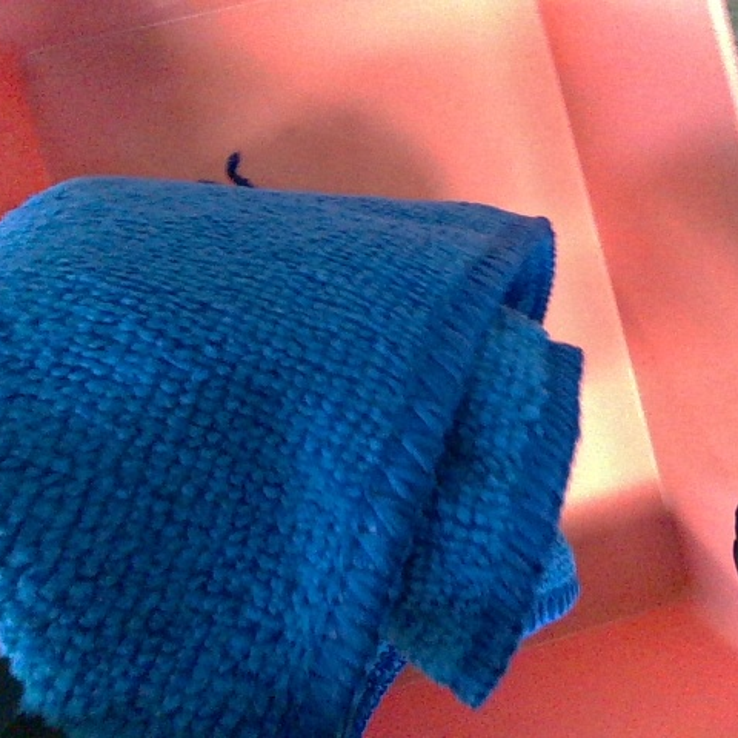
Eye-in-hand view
Is the pink bin at (346,99) sitting left or right of the fingertips?
Relative to the gripper, the pink bin at (346,99) is on the left.
Would the pink bin at (346,99) remain out ahead of the end effector after it moves 12 centimetres forward?
Yes.
How far must the end effector travel sideways and vertically to aim directly at the towel at (254,431), in centimeters?
To face the towel at (254,431) head-on, the hand should translate 2.7 centimetres to the left and 2.8 centimetres up.
Measure how far the pink bin at (346,99) sits above or below the gripper's centerline in the wrist view. (Unit: centimeters)
On the wrist cam picture, the pink bin at (346,99) is away from where the fingers aim, vertically, by 4.3 centimetres up.
